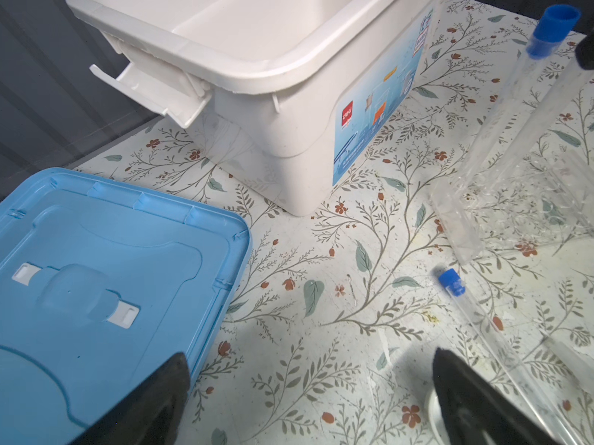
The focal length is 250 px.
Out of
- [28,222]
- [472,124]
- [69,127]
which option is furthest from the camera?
[69,127]

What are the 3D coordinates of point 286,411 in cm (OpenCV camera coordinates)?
(-0.8, 13.9, 19.8)

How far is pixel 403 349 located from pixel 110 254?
313mm

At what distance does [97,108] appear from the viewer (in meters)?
0.390

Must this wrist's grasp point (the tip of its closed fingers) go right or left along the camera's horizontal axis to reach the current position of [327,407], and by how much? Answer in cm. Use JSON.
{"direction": "right", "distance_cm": 2.0}

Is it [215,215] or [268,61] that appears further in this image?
[215,215]

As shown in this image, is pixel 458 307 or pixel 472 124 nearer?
pixel 458 307

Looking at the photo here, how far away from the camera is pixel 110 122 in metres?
0.411

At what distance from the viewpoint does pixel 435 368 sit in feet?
0.299

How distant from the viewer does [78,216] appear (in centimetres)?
32.2

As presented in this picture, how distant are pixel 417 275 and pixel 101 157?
44.2 centimetres

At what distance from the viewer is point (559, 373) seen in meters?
0.180

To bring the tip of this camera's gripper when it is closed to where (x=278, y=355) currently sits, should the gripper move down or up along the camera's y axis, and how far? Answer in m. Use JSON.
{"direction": "down", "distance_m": 0.056}

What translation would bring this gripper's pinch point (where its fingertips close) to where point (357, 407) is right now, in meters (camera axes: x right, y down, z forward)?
(0.042, 0.083, 0.097)

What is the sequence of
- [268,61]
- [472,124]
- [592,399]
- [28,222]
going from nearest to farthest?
[268,61] < [592,399] < [472,124] < [28,222]

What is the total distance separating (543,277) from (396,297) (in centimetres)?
13.2

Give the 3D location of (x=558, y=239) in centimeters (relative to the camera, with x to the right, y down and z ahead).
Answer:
(25.0, 1.5, 22.4)

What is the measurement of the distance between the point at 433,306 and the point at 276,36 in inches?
14.87

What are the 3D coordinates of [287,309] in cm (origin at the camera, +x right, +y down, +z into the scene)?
(-0.9, 7.6, 23.5)

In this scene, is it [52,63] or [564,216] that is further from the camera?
[52,63]

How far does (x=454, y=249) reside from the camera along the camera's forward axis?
231mm

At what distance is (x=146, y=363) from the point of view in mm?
227

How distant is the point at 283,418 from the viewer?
19.6 centimetres

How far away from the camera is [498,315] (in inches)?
8.05

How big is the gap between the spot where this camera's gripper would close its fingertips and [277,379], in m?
0.137

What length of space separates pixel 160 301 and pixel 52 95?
318 millimetres

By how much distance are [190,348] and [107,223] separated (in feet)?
0.608
